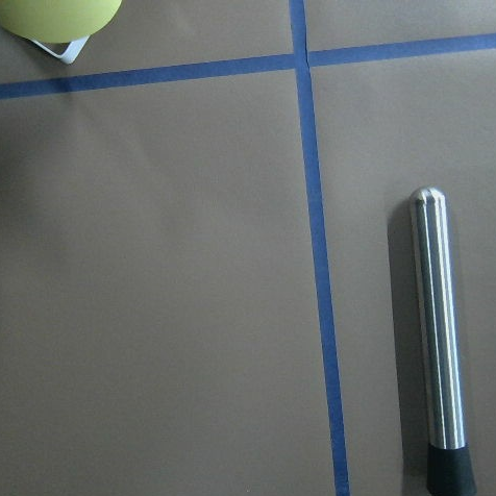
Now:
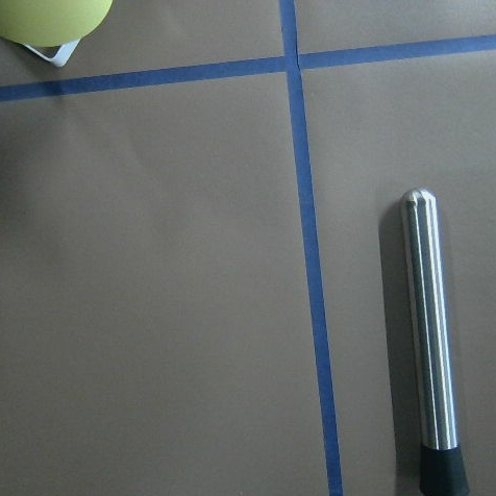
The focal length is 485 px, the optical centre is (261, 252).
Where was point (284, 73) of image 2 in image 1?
[293, 70]
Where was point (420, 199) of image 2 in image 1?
[429, 198]
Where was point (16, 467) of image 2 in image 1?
[22, 464]
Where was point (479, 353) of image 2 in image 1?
[487, 353]
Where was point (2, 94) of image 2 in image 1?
[10, 91]
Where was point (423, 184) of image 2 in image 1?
[432, 183]
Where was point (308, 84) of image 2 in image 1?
[317, 82]
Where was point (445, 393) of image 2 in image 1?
[453, 392]
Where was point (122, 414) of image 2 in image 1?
[129, 412]
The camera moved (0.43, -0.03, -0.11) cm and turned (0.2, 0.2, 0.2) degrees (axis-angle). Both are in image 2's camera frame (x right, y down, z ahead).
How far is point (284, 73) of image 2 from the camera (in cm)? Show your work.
Same point in image 1: (293, 70)
Lens distortion: small
Corrected for the turn = (293, 70) rotated by (-0.2, -0.2, -0.2) degrees = (291, 72)
Disparity in x = 291 - 284 = 7 px, too small to triangulate
Estimated depth ≈ 32.4 cm
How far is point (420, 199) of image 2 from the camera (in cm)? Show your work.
Same point in image 1: (429, 198)
Lens distortion: small
Corrected for the turn = (429, 198) rotated by (-0.2, -0.2, -0.2) degrees = (427, 199)
Disparity in x = 427 - 420 = 7 px, too small to triangulate
Estimated depth ≈ 31.4 cm
